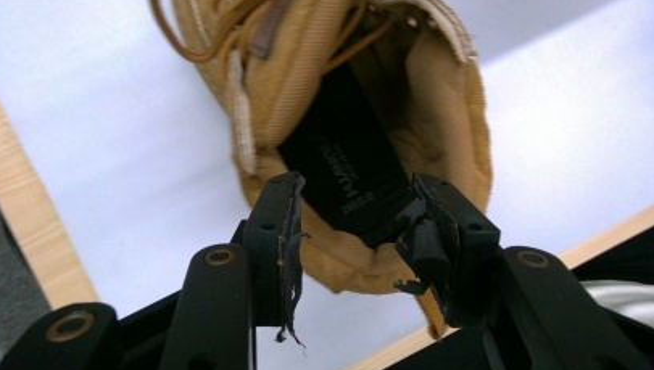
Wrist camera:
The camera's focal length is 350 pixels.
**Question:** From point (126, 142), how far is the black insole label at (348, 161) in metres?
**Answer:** 0.17

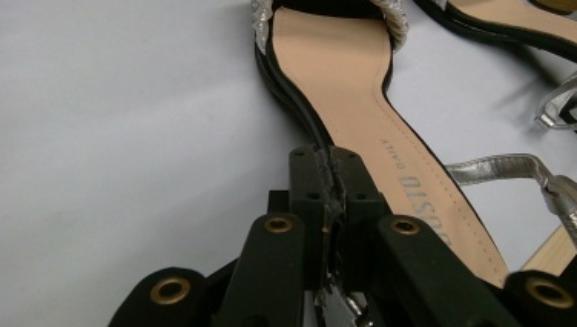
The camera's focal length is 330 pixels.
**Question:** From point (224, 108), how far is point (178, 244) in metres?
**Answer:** 0.07

